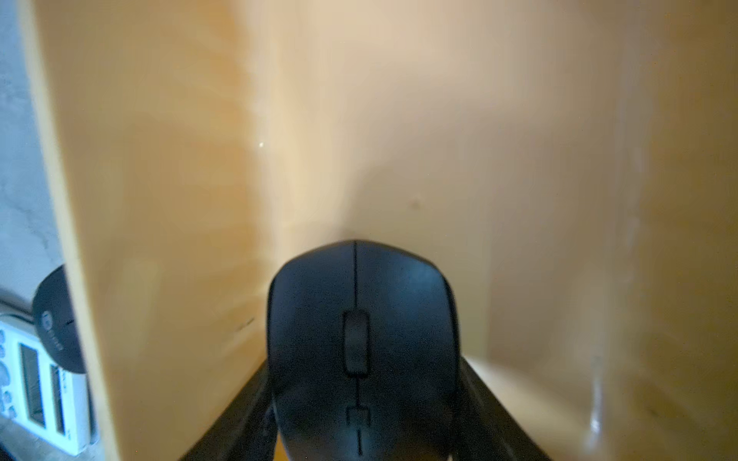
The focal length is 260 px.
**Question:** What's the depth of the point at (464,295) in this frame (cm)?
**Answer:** 10.6 cm, roughly.

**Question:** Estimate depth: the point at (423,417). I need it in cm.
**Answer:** 7.0 cm or so.

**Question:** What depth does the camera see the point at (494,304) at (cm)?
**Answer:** About 10.3 cm from the camera.

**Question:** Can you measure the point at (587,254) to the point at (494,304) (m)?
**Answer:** I get 0.036 m.

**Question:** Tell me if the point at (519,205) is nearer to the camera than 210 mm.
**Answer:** Yep

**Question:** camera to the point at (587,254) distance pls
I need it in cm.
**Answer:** 9.3 cm or so.

